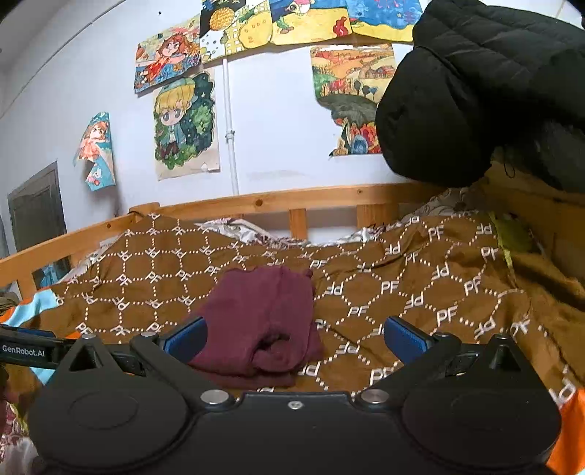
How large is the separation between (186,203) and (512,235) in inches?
34.55

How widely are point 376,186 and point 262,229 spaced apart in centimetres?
35.1

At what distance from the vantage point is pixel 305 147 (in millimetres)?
776

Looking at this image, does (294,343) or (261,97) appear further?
(261,97)

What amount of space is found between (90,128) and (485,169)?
129.0 centimetres

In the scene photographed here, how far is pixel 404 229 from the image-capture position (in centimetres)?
52.7

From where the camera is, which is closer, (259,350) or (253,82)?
(259,350)

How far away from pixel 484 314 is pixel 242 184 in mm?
751

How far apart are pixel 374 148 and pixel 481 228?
429 mm

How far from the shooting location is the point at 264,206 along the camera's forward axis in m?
0.781

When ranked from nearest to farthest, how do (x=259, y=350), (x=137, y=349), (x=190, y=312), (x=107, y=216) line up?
(x=137, y=349) < (x=259, y=350) < (x=190, y=312) < (x=107, y=216)

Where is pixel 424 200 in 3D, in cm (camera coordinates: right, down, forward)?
(35.8, -14.4, 69.5)

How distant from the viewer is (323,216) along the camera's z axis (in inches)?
31.07

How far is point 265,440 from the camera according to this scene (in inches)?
1.69

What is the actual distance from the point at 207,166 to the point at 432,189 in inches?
27.61

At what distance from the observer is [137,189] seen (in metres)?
0.905

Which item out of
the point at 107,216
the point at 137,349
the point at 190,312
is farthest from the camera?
the point at 107,216

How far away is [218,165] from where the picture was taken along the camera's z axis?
83.4cm

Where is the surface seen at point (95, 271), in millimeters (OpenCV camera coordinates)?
(-454, 43, 496)

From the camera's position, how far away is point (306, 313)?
38.1cm

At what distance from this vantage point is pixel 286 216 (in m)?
0.795

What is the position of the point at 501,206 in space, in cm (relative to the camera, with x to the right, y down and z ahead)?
(47.4, -10.6, 49.6)

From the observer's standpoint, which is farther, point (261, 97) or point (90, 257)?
point (261, 97)
